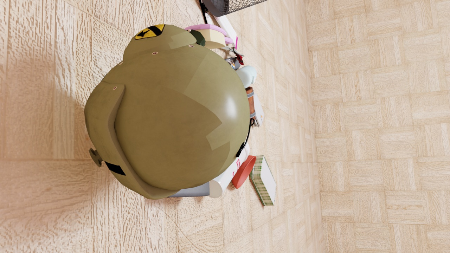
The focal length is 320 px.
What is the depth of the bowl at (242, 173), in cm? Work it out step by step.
Edges: (255, 156), (235, 188)
True span across the line of sight ~ 12.2 cm
Apparent span = sqrt((255 - 235)**2 + (188 - 156)**2) = 38 px
Distance = focal length * true span / apparent span = 320 * 12.2 / 38 = 102.7 cm
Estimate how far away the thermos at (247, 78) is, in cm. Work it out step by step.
Edges: (243, 66), (252, 83)
True span across the line of sight ~ 6.7 cm
Apparent span = sqrt((252 - 243)**2 + (83 - 66)**2) = 19 px
Distance = focal length * true span / apparent span = 320 * 6.7 / 19 = 112.8 cm
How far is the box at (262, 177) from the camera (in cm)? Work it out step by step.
Edges: (255, 161), (273, 204)
True span across the line of sight ~ 18.4 cm
Apparent span = sqrt((273 - 255)**2 + (204 - 161)**2) = 47 px
Distance = focal length * true span / apparent span = 320 * 18.4 / 47 = 125.3 cm
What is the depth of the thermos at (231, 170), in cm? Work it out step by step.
Edges: (247, 143), (209, 196)
True span across the line of sight ~ 18.3 cm
Apparent span = sqrt((247 - 209)**2 + (196 - 143)**2) = 65 px
Distance = focal length * true span / apparent span = 320 * 18.3 / 65 = 90.1 cm
